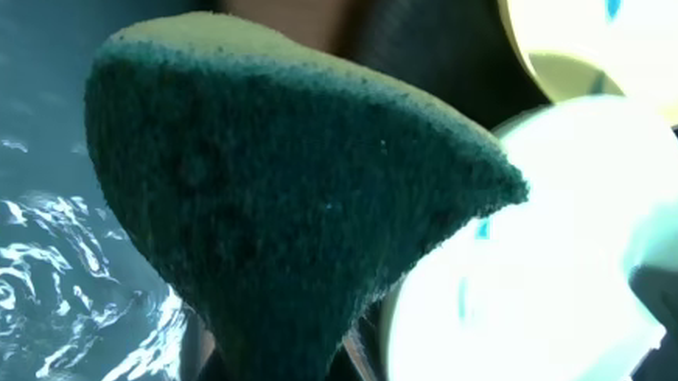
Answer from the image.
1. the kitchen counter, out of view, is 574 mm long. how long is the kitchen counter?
the kitchen counter is 574 mm long.
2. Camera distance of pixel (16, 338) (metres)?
Approx. 0.191m
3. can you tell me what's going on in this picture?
a bent sponge is held up close to the camera, with rippling water on the left and bright white dishes on the right.
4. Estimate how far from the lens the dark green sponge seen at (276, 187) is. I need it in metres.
Approx. 0.062m
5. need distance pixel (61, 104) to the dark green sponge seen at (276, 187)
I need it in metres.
Approx. 0.158m
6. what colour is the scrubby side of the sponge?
it's dark green.
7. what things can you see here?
there's a sponge, some water, a couple of pale dishes and something dark behind them.
